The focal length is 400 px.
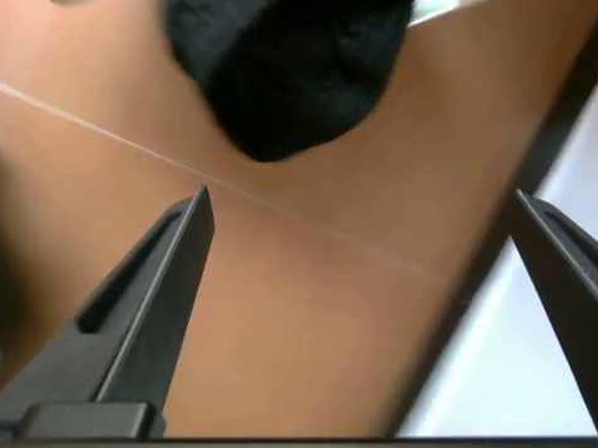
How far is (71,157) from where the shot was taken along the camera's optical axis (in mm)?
645

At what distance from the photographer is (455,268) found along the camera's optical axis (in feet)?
2.560

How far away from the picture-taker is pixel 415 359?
791 mm

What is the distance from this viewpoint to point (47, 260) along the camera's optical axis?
0.677 meters

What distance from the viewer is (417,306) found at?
790 mm

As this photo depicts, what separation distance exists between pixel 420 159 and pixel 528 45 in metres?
0.292

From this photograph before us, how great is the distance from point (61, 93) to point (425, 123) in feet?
1.938

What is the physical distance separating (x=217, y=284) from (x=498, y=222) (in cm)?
53.7

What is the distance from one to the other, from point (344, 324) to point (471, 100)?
48.5cm

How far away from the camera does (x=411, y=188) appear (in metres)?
0.742

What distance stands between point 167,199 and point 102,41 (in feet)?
0.822

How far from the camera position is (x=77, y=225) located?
0.672 m

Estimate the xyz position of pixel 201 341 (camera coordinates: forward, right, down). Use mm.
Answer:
(741, -174, 212)

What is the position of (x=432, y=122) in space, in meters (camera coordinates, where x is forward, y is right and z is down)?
(0.721, 0.246, -0.186)

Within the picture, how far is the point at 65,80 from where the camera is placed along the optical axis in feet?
2.039

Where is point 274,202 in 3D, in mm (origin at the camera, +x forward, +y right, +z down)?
(710, -40, -38)

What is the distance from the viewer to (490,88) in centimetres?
71.9

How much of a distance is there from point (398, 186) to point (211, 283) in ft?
1.243
